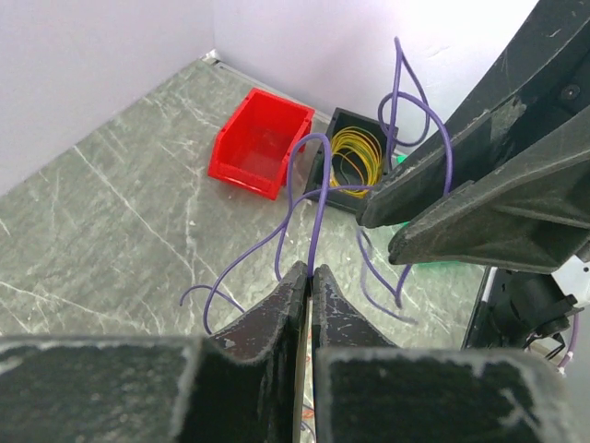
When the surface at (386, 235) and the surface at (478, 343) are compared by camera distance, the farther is the surface at (386, 235).
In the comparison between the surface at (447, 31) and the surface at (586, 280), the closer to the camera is the surface at (586, 280).
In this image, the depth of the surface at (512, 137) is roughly 14.3 centimetres.
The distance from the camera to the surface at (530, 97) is 13.2 centimetres.
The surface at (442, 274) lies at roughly 63.9 centimetres from the camera.
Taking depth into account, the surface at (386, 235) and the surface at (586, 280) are 29.9 centimetres apart.
